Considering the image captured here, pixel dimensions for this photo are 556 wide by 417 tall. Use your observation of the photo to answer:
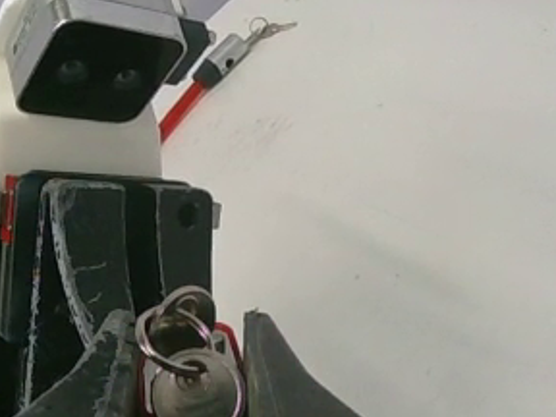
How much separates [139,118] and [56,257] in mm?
60

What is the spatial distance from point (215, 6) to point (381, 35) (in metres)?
0.352

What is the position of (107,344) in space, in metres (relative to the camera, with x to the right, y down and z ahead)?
(-0.028, 0.022, 0.118)

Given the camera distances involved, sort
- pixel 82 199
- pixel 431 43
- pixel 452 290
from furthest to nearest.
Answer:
pixel 431 43 → pixel 452 290 → pixel 82 199

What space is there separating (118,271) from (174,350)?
9.1cm

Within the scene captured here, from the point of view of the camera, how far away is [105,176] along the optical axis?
0.230 meters

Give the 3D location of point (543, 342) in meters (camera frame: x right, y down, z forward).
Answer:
(0.131, 0.067, 0.386)

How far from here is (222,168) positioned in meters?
0.641

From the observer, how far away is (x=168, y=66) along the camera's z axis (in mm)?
227

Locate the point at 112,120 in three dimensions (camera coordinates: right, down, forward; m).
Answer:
(-0.053, -0.028, 0.237)

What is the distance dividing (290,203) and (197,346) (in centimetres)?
44.1

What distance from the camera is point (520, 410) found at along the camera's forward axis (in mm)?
367

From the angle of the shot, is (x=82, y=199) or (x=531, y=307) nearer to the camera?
(x=82, y=199)

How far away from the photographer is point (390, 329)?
0.437 meters

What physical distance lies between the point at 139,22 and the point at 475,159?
0.334m

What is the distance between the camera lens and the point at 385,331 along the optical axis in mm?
438

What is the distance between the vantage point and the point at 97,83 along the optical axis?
0.720 feet

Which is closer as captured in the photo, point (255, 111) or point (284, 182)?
point (284, 182)

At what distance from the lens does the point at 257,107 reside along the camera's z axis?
2.239 feet

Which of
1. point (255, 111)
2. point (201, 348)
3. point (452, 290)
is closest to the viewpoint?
point (201, 348)

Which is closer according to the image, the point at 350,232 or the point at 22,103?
the point at 22,103

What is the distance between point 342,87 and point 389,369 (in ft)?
0.943

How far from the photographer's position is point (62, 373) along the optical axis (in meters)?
0.212
